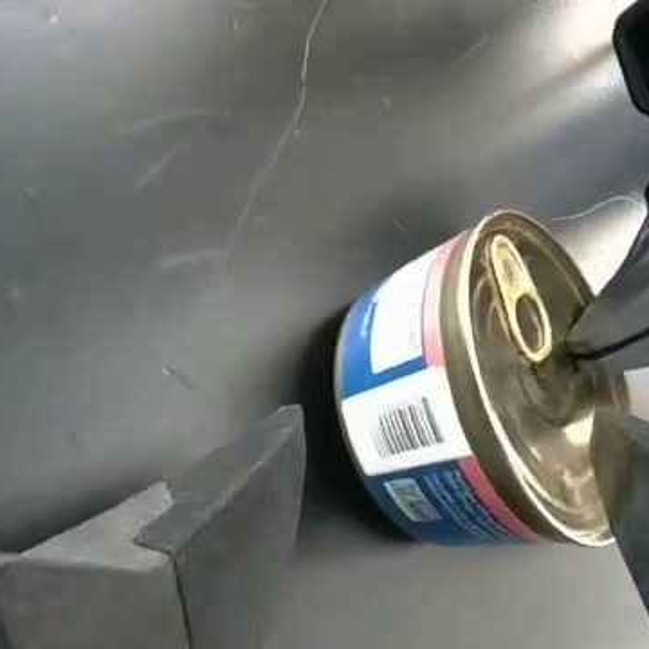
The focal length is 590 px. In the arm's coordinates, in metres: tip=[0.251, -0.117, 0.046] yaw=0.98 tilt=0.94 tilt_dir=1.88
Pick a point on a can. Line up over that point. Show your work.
Can: at (466, 388)
Where the gripper would land: (305, 457)
Offset right in the image ~ 0.009 m
Offset up in the image ~ 0.011 m
Image right, in the arm's axes = (cos(yaw), sin(yaw)) = (cos(0.98), sin(0.98)) = (0.557, 0.830)
Image up, in the arm's axes = (-sin(yaw), cos(yaw)) = (-0.830, 0.557)
Move = offset right * image right + offset up * image up = 0.009 * (0.557, 0.830) + 0.011 * (-0.830, 0.557) = (-0.004, 0.014) m
Goal = tip + move = (0.251, -0.117) + (-0.004, 0.014) = (0.247, -0.103) m
Length of the move = sqrt((-0.004)**2 + 0.014**2) = 0.015 m
Lined up before the move (within 0.02 m)? 0.015 < 0.02, so yes
